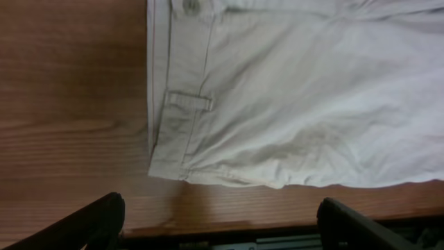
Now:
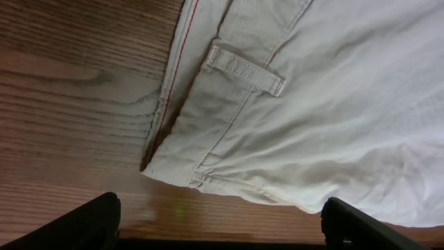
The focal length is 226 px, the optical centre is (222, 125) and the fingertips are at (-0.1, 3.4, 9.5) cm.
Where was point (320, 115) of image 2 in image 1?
[244, 115]
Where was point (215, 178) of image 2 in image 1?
[194, 170]
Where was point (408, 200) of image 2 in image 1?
[339, 161]
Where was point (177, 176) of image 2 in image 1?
[169, 172]
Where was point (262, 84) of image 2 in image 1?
[199, 106]
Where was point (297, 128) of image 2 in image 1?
[232, 126]
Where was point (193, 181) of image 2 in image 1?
[181, 175]
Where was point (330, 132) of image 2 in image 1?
[253, 124]
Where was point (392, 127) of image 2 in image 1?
[291, 111]
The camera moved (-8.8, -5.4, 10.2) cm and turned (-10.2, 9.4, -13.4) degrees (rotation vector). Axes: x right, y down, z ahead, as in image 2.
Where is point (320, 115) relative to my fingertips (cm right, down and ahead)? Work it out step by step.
Match in image 1: (244, 115)
Lens distortion: small
Corrected for the turn = (244, 115) rotated by (10.2, -9.4, 13.4) degrees = (214, 75)
Shift in x = 214 - 320 = -106 px
Pixels from centre = 214 - 222 = -8 px
Depth = (focal length * move right - pixels from centre * move ahead) / shift = (226 * (-8.8) - (-8) * 10.2) / (-106) = (-1988.8 - (-81.6)) / (-106) = -1907.2 / (-106) = 18.0 cm
Right of the camera = (x - centre x) * depth / focal length = (320 - 222) * 18.0 / 226 = 7.8 cm
Down from the camera = (y - centre y) * depth / focal length = (115 - 125) * 18.0 / 226 = -0.8 cm
From the fingertips = (right, down, depth) - fingertips = (7.8, -0.8, 18.0) - (-0.1, 3.4, 9.5) = (7.9, -4.2, 8.5) cm
Would closing now pinch that exact spot? no
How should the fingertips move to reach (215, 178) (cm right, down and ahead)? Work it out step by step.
Match in image 1: (194, 170)
Lens distortion: small
Corrected for the turn = (194, 170) rotated by (10.2, -9.4, 13.4) degrees = (151, 118)
Shift in x = 151 - 215 = -64 px
Pixels from centre = 151 - 222 = -71 px
Depth = (focal length * move right - pixels from centre * move ahead) / shift = (226 * (-8.8) - (-71) * 10.2) / (-64) = (-1988.8 - (-724.2)) / (-64) = -1264.6 / (-64) = 19.8 cm
Right of the camera = (x - centre x) * depth / focal length = (215 - 222) * 19.8 / 226 = -0.6 cm
Down from the camera = (y - centre y) * depth / focal length = (178 - 125) * 19.8 / 226 = 4.6 cm
From the fingertips = (right, down, depth) - fingertips = (-0.6, 4.6, 19.8) - (-0.1, 3.4, 9.5) = (-0.5, 1.2, 10.3) cm
Would closing now pinch that exact spot? no
